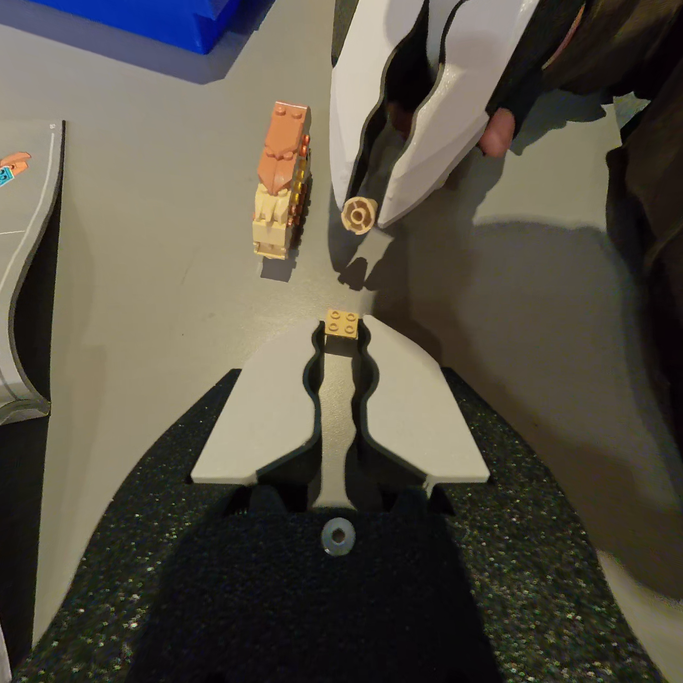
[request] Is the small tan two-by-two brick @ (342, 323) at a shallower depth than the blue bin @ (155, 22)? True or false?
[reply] true
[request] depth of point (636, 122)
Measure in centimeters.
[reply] About 24.1 centimeters.
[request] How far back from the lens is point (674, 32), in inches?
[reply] That's 7.7 inches.
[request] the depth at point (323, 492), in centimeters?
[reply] Approximately 13.5 centimeters.
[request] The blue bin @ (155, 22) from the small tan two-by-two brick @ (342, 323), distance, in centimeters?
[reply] Close to 26.4 centimeters.
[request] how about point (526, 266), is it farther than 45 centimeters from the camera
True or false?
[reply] false
